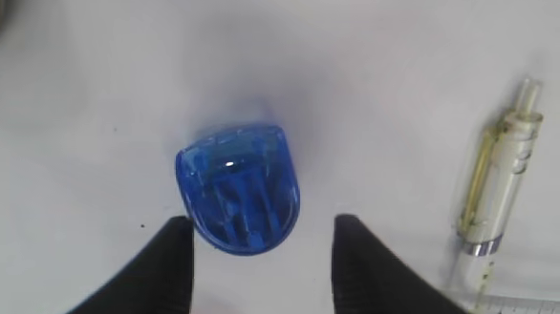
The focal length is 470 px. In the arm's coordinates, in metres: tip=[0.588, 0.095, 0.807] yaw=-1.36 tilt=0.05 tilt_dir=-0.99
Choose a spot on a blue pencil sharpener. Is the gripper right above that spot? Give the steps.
Blue pencil sharpener: at (237, 187)
Where the gripper would land: (258, 197)
Offset right in the picture ≈ -0.007 m
Offset up in the picture ≈ 0.002 m
Picture right, in the arm's axes = (cos(yaw), sin(yaw)) = (cos(-1.36), sin(-1.36)) = (0.209, -0.978)
Picture up, in the arm's axes = (-sin(yaw), cos(yaw)) = (0.978, 0.209)
Move = offset right × picture right + offset up × picture up = -0.007 × (0.209, -0.978) + 0.002 × (0.978, 0.209) = (0.000, 0.007) m
Target = tip + move = (0.588, 0.095) + (0.000, 0.007) = (0.588, 0.102) m
Distance to move = √(0.000² + 0.007²) = 0.007 m
Lined up (within 0.02 m)? 0.007 < 0.02, so yes
